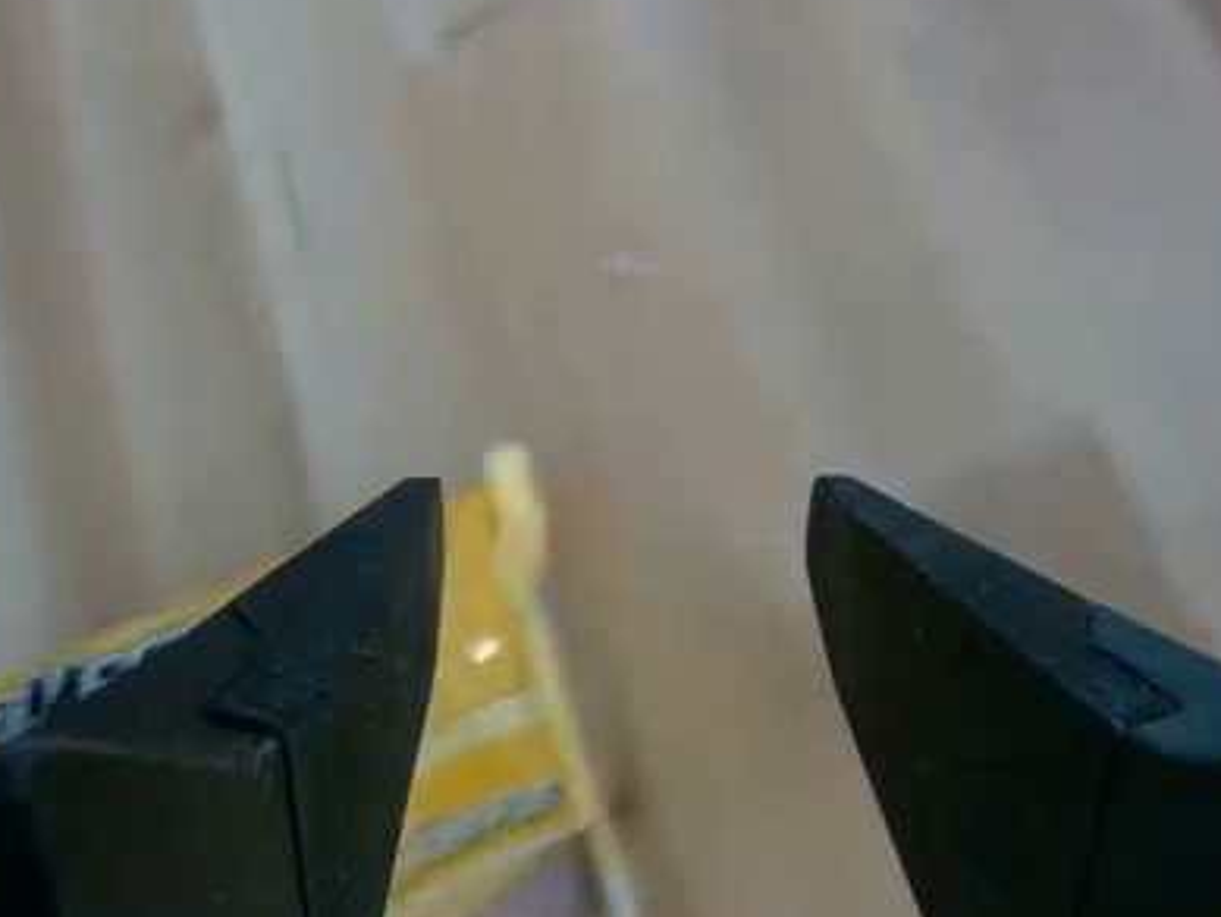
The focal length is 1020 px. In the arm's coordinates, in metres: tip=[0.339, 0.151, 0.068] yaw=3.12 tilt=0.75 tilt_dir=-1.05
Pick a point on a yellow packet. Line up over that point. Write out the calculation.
Yellow packet: at (506, 799)
Going straight down, the gripper lands at: (801, 577)
Gap right in the picture: about -0.039 m
Gap up in the picture: about -0.034 m
Picture right, in the arm's axes = (cos(yaw), sin(yaw)) = (cos(3.12), sin(3.12)) = (-1.000, 0.022)
Picture up, in the arm's axes = (-sin(yaw), cos(yaw)) = (-0.022, -1.000)
Move = gap right * picture right + gap up * picture up = -0.039 * (-1.000, 0.022) + (-0.034) * (-0.022, -1.000) = (0.040, 0.033) m
New position = tip + move = (0.339, 0.151) + (0.040, 0.033) = (0.379, 0.184) m
Distance to move = sqrt(0.040^2 + 0.033^2) = 0.052 m
Lined up before moving (within 0.02 m)? 0.052 >= 0.02, so no
